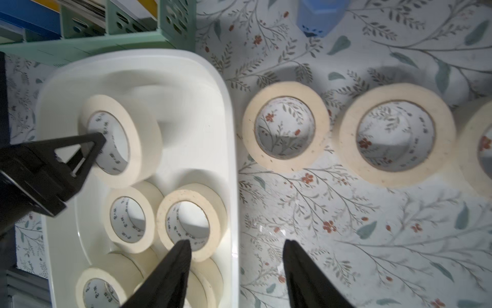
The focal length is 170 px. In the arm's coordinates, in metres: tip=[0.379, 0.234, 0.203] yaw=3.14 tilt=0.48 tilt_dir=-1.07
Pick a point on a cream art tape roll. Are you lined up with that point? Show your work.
Cream art tape roll: pixel (395, 130)
Going straight down, the gripper lands at: (269, 179)
Gap right in the image: about 0.170 m
Gap up in the image: about 0.073 m
Image right, in the arm's axes = (cos(yaw), sin(yaw)) = (cos(3.14), sin(3.14)) = (-1.000, 0.002)
Image up, in the arm's axes = (-sin(yaw), cos(yaw)) = (-0.002, -1.000)
Move = gap right * image right + gap up * image up = 0.170 * (-1.000, 0.002) + 0.073 * (-0.002, -1.000) = (-0.170, -0.073) m
New position = tip + move = (0.379, 0.234) + (-0.170, -0.073) = (0.209, 0.161) m
Length of the move = sqrt((-0.170)^2 + (-0.073)^2) = 0.185 m
Lined up (within 0.02 m)? 0.185 >= 0.02, so no
